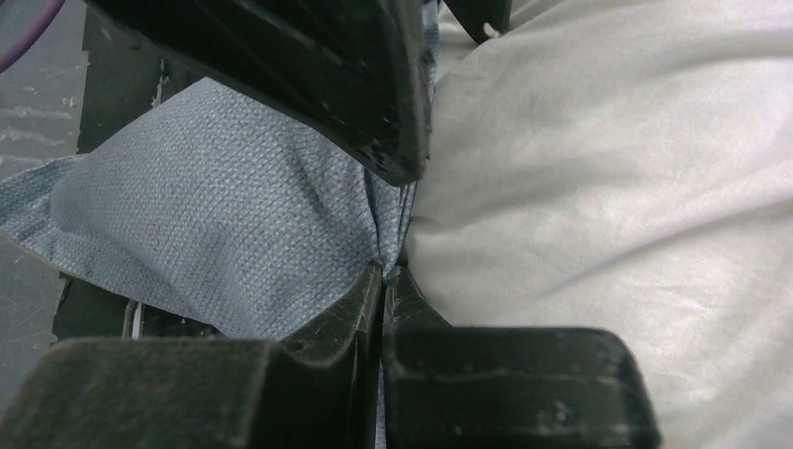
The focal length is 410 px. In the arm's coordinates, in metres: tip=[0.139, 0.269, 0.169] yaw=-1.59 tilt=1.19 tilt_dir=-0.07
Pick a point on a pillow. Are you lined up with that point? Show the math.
Pillow: at (608, 188)
Where the gripper would land, going straight down: (388, 273)
Gap right in the image ≈ 0.052 m
Gap up in the image ≈ 0.012 m
Image right, in the arm's axes = (cos(yaw), sin(yaw)) = (cos(-1.59), sin(-1.59)) = (-0.019, -1.000)
Image up, in the arm's axes = (-sin(yaw), cos(yaw)) = (1.000, -0.019)
Move = gap right × image right + gap up × image up = 0.052 × (-0.019, -1.000) + 0.012 × (1.000, -0.019) = (0.011, -0.052) m
New position = tip + move = (0.139, 0.269) + (0.011, -0.052) = (0.150, 0.217) m
Length of the move = √(0.011² + (-0.052)²) = 0.053 m
Lined up (within 0.02 m)? 0.053 ≥ 0.02, so no
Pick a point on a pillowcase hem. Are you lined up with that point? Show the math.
Pillowcase hem: at (388, 224)
Where the gripper would land, going straight down: (388, 273)
Gap right in the image ≈ -0.002 m
Gap up in the image ≈ 0.012 m
Image right, in the arm's axes = (cos(yaw), sin(yaw)) = (cos(-1.59), sin(-1.59)) = (-0.019, -1.000)
Image up, in the arm's axes = (-sin(yaw), cos(yaw)) = (1.000, -0.019)
Move = gap right × image right + gap up × image up = -0.002 × (-0.019, -1.000) + 0.012 × (1.000, -0.019) = (0.012, 0.002) m
New position = tip + move = (0.139, 0.269) + (0.012, 0.002) = (0.151, 0.271) m
Length of the move = √(0.012² + 0.002²) = 0.012 m
Lined up (within 0.02 m)? 0.012 < 0.02, so yes
